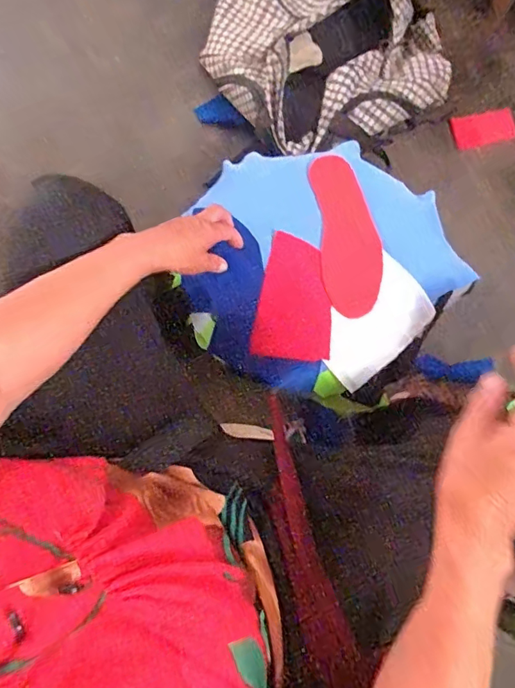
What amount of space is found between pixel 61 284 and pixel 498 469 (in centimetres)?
39.2

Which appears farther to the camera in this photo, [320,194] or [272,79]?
[272,79]

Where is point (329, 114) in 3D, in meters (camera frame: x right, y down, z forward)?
(0.135, -0.427, 0.884)

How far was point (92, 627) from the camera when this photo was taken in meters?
0.250

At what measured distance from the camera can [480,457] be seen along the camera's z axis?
0.338 m

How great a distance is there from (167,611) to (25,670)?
0.093m

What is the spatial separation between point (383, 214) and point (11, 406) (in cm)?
48.8

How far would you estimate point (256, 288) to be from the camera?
25.10 inches

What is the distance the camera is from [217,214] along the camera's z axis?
59.3 centimetres

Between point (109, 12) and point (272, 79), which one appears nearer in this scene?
point (272, 79)

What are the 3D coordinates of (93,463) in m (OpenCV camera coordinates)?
(-0.128, 0.093, 0.391)

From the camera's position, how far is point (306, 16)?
0.923 meters

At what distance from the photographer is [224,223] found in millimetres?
601

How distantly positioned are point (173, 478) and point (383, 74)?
33.81 inches

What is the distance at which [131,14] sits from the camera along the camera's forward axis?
1187mm

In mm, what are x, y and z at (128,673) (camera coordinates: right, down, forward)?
(-61, 157, 243)

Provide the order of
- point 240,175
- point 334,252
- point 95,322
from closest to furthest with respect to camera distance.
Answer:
point 95,322, point 334,252, point 240,175

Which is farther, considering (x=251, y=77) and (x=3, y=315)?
(x=251, y=77)

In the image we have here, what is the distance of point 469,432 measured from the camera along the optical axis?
34.9 cm

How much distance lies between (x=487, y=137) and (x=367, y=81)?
29.6 centimetres

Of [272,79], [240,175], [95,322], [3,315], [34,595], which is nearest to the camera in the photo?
[34,595]

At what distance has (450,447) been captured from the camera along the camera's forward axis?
35.5 cm

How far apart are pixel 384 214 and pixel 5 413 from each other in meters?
0.496
